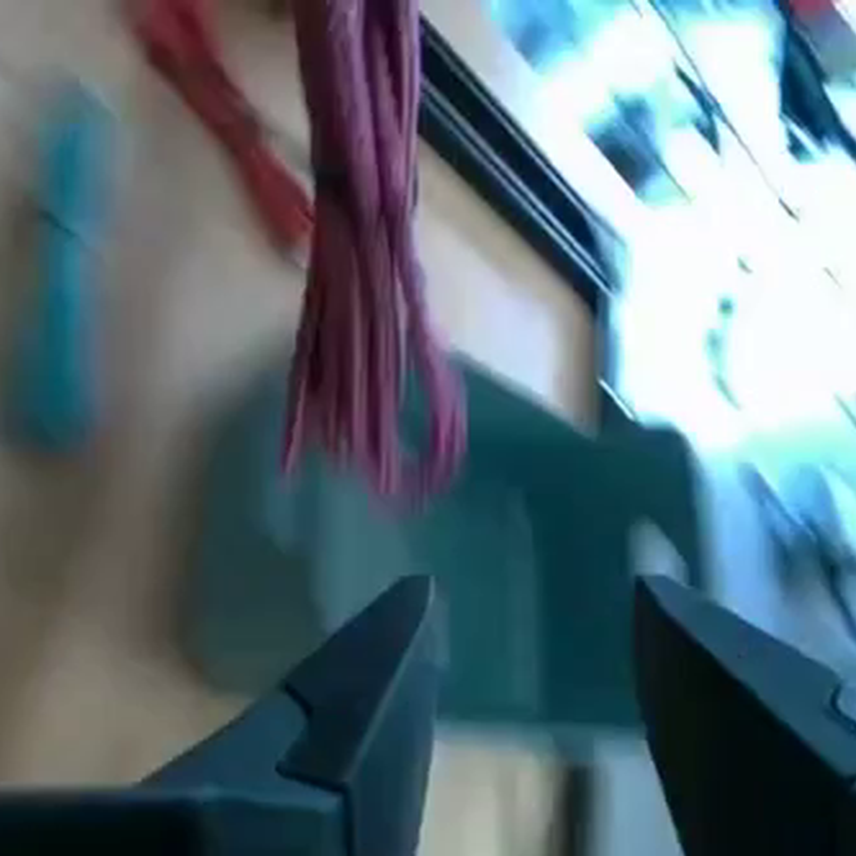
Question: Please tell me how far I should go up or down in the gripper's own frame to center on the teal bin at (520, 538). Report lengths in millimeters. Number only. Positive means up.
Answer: -173

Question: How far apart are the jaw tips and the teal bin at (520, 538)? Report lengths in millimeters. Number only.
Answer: 417

